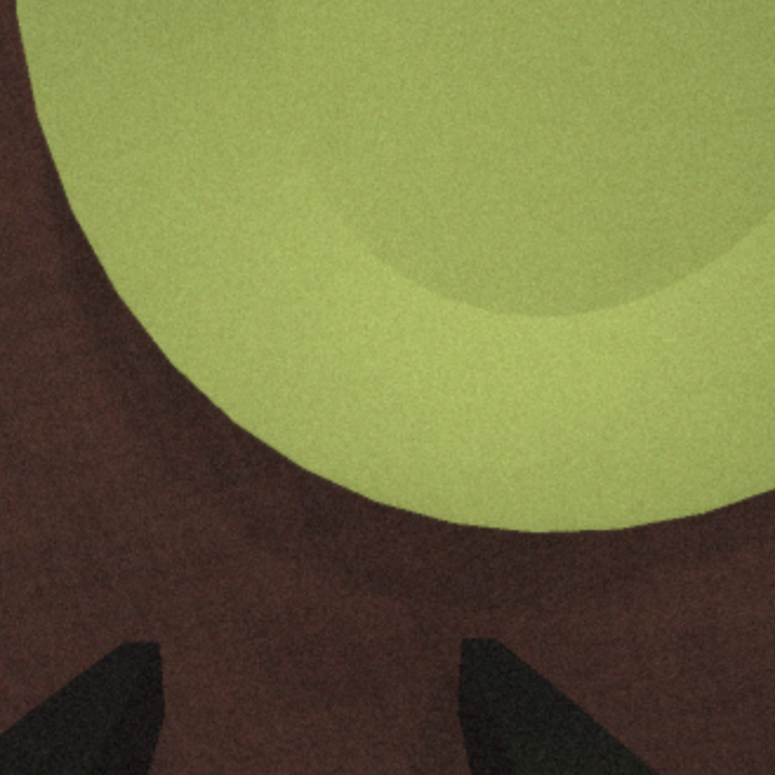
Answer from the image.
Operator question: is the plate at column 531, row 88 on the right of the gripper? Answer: Yes.
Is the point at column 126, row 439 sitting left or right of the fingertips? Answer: The answer is left.
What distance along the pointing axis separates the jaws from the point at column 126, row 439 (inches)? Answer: The point at column 126, row 439 is 0.5 in ahead.
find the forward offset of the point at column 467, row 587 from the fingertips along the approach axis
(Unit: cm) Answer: Approx. 0.9 cm.
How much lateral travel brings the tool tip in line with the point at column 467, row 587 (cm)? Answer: Something like 3.3 cm to the right.
